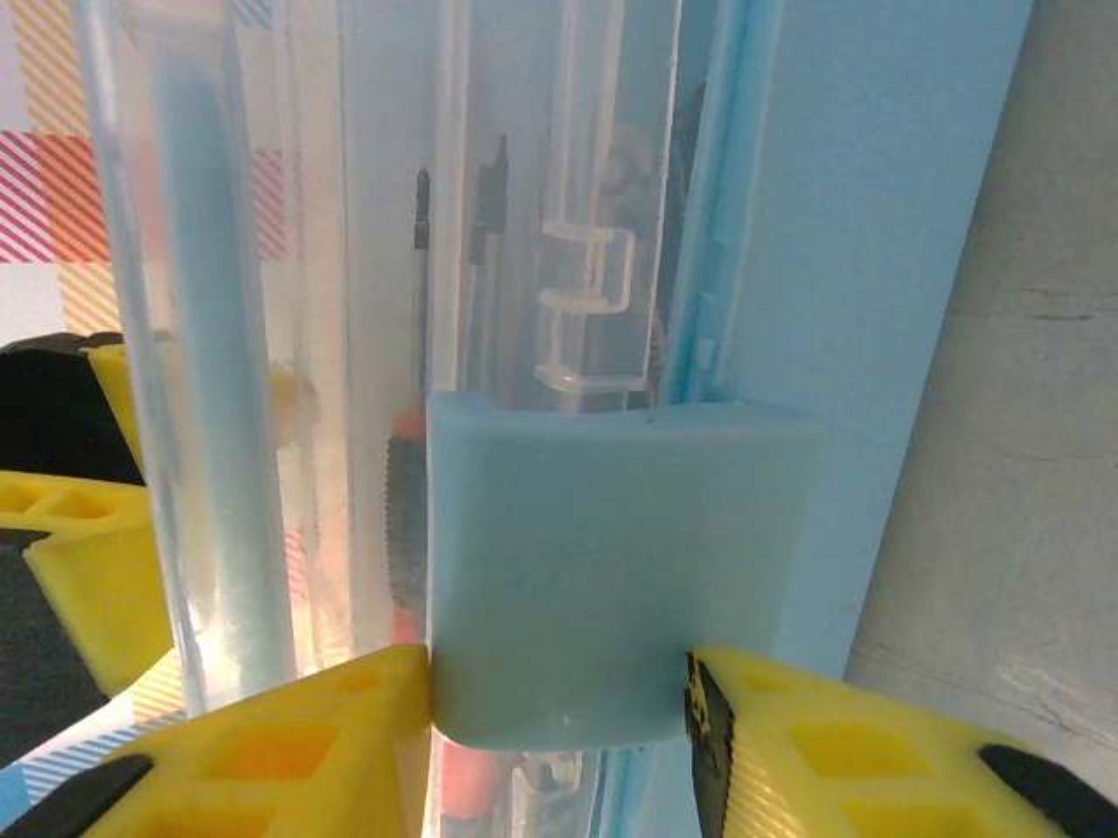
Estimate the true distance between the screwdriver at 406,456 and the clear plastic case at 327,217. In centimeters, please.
3.5 centimetres

